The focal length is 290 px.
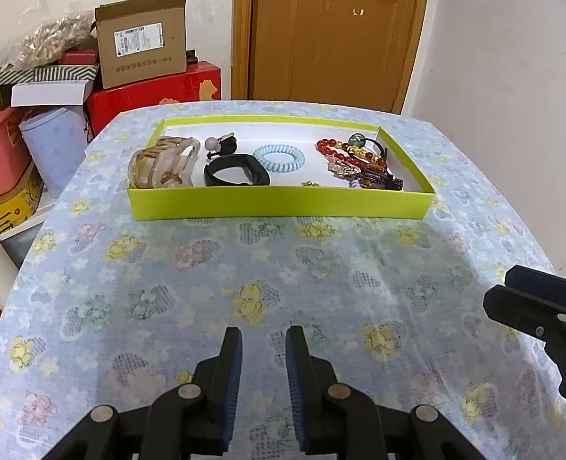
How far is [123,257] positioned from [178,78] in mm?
704

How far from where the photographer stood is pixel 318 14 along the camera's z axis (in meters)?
0.85

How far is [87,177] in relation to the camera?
0.898 ft

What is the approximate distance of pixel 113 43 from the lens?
55.0cm

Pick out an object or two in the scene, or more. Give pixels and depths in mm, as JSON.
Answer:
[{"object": "green tray", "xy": [281, 206], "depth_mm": 240}]

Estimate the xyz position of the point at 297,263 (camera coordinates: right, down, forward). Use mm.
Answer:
(11, 24, 211)

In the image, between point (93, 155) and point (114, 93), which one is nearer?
point (93, 155)

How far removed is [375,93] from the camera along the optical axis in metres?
1.24

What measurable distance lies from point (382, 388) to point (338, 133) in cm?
30.2

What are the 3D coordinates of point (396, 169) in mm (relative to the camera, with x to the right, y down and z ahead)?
(135, -73, 320)

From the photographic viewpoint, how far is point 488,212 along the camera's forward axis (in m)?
0.31

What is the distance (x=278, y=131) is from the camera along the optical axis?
0.35 m

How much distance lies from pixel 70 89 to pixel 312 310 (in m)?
0.72

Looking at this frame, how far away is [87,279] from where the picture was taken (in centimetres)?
17.8

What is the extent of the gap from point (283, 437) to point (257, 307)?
0.08 metres

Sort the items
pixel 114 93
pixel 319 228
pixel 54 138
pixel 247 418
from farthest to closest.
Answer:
pixel 114 93 > pixel 54 138 > pixel 319 228 > pixel 247 418

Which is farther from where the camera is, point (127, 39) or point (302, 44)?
point (302, 44)

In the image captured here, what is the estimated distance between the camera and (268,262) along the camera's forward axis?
0.21 metres
